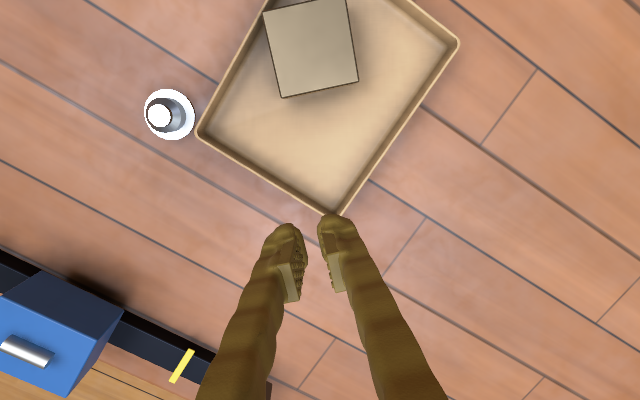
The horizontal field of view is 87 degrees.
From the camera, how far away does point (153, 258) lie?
1.220ft

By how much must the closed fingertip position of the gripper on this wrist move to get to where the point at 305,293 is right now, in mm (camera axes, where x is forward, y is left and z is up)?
(217, 13, -85)

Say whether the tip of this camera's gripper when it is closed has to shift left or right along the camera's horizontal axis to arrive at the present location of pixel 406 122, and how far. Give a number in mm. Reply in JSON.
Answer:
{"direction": "right", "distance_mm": 83}

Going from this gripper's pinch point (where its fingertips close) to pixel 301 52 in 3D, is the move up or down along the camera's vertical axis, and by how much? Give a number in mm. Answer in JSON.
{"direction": "up", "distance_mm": 145}

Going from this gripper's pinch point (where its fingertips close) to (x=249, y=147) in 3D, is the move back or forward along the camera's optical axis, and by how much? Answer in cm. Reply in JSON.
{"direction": "forward", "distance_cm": 16.6}

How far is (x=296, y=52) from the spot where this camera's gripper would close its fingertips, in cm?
18.4

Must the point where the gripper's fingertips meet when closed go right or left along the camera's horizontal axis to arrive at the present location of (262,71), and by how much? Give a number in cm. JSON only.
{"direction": "left", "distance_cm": 5.0}

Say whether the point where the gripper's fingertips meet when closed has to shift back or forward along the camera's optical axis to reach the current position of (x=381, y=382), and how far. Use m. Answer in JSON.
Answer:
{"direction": "back", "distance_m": 0.098}

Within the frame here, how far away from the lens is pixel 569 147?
1.157ft

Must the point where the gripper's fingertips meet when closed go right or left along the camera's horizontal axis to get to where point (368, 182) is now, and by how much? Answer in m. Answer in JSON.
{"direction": "right", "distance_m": 0.055}

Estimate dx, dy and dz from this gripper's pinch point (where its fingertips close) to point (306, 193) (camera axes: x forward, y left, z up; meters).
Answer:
(0.180, 0.010, 0.029)

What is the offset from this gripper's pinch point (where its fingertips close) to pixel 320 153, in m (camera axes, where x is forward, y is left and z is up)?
(0.169, -0.004, 0.069)

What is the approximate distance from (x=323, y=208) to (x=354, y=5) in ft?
0.628

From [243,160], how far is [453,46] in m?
0.219

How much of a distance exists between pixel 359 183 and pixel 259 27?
0.168m

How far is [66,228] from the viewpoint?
360 mm

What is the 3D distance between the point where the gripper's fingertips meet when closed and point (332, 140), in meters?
0.186

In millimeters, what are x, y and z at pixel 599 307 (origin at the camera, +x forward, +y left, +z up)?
(407, -335, -129)

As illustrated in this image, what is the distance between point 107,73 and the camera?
0.320 m

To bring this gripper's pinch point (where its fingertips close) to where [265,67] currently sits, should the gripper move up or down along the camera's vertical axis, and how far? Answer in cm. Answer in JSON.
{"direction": "up", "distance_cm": 14.7}
